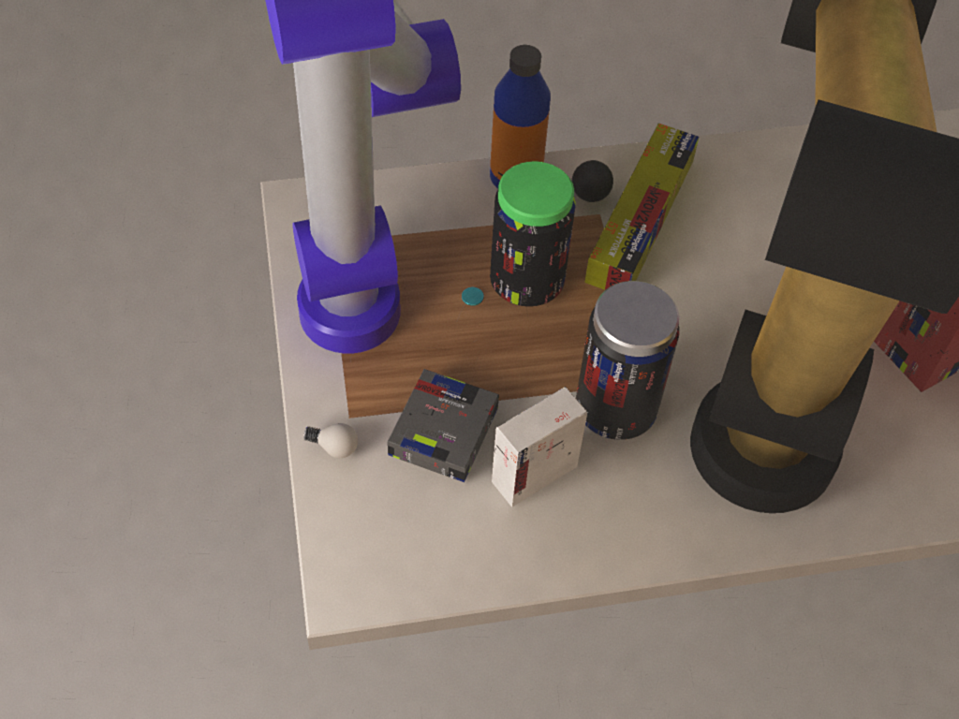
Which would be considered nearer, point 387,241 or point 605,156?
point 387,241

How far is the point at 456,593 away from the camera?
3.572 ft

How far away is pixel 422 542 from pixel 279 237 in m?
0.369

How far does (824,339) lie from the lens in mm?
881

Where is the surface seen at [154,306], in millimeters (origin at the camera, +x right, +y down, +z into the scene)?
(-517, -84, 2063)

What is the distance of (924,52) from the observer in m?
2.457

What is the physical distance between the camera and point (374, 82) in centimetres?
108.6

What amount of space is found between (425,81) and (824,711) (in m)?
1.055

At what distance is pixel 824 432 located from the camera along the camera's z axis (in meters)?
1.042

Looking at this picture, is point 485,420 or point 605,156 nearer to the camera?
point 485,420

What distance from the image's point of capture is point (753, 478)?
112.0 centimetres

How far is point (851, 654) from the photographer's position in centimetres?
176.9

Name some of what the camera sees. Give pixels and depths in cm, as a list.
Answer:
- bottle (520,113): 124.7 cm

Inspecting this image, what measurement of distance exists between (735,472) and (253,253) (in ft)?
3.941

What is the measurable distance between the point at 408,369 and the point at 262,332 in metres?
0.872

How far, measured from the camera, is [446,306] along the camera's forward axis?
49.51 inches

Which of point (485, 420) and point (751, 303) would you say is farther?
point (751, 303)

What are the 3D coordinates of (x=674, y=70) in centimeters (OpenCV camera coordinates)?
(36.3, -53.8, 240.7)
